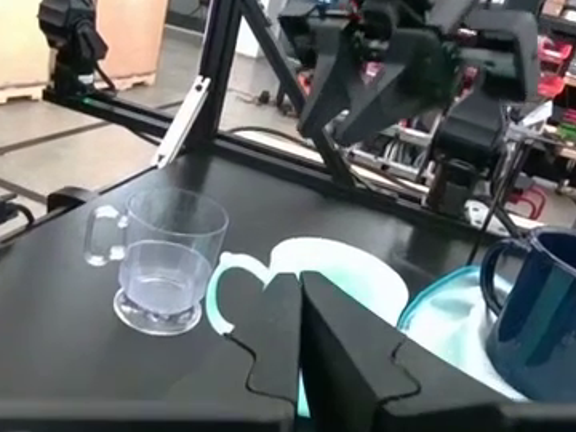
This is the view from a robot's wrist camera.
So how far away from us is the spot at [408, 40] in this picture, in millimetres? 310
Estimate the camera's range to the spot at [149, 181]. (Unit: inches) 24.1
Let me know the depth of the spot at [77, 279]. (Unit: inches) 15.6
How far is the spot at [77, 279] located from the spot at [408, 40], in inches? 11.7
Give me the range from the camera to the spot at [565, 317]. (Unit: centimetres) 31.4
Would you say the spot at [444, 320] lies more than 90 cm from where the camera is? no
